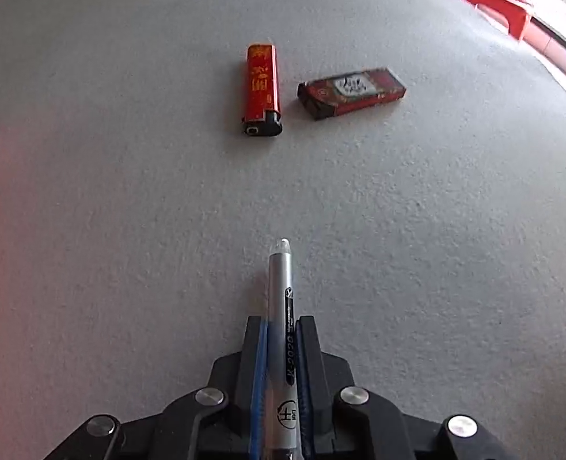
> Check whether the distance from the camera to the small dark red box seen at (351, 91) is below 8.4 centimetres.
No.
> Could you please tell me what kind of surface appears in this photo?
It is a plain, light grey surface that looks like a tabletop.
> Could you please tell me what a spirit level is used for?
A spirit level is used to check whether a surface is perfectly horizontal or vertical.
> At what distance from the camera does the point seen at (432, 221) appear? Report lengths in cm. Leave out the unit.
15.7
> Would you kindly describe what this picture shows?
The picture shows a black gripper with a slim silver pen-like object between its fingers, above a grey surface where a red lighter and a small dark red box lie side by side.
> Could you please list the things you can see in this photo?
I can see a red lighter, a small dark red box, a silver pen-like stick between two black gripper fingers, and part of something red in the top right corner.
